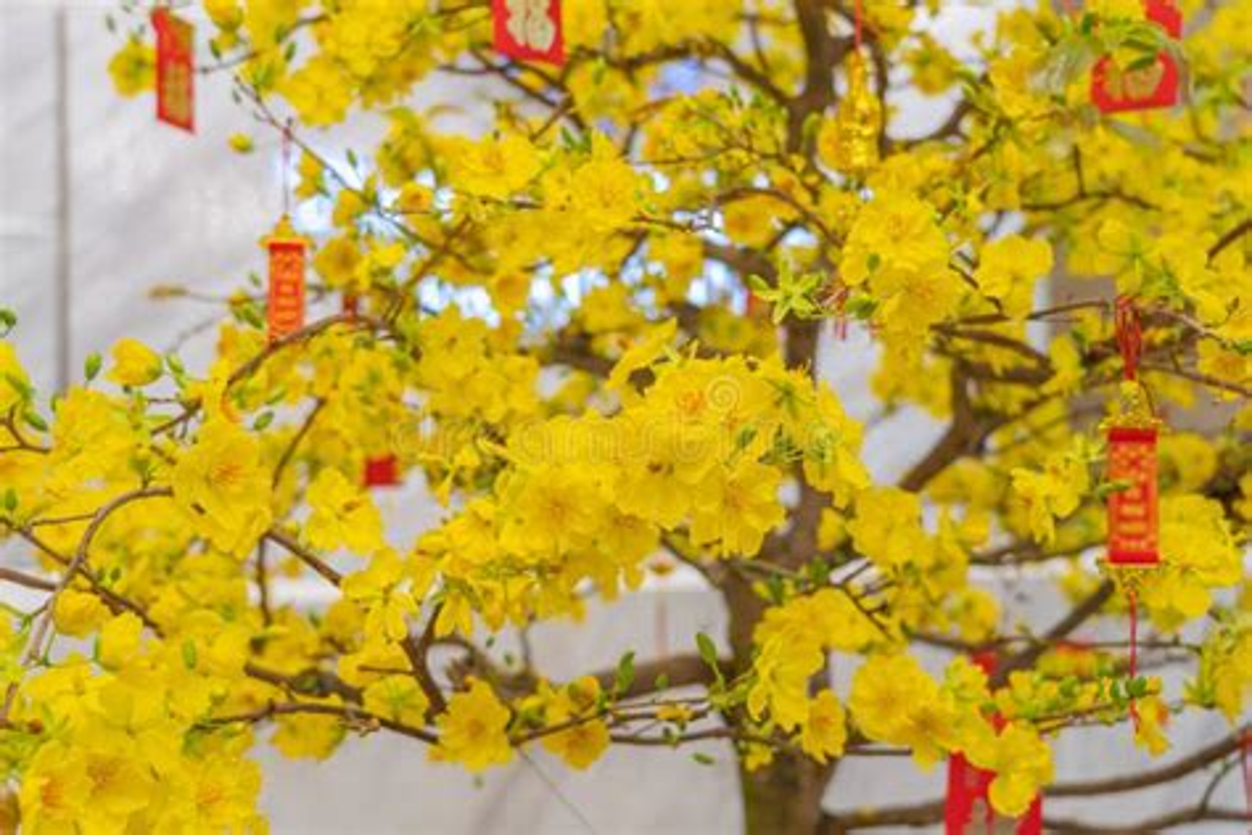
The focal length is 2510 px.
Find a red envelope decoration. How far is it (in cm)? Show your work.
Location: (175, 70)
Edge pixels: (167, 9), (186, 130)
Apparent size = sqrt((186 - 167)^2 + (130 - 9)^2) = 122 px
Physical size: about 6.1 cm
Distance = focal length * physical size / apparent size = 2510 * 6.1 / 122 = 125.5 cm
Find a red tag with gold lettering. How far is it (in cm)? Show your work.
Location: (1134, 495)
Edge pixels: (1131, 426), (1134, 564)
Apparent size = sqrt((1134 - 1131)^2 + (564 - 426)^2) = 138 px
Physical size: about 5.5 cm
Distance = focal length * physical size / apparent size = 2510 * 5.5 / 138 = 100.0 cm
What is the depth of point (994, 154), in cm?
112.4
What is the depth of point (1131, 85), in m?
1.106
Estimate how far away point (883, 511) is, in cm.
107.0
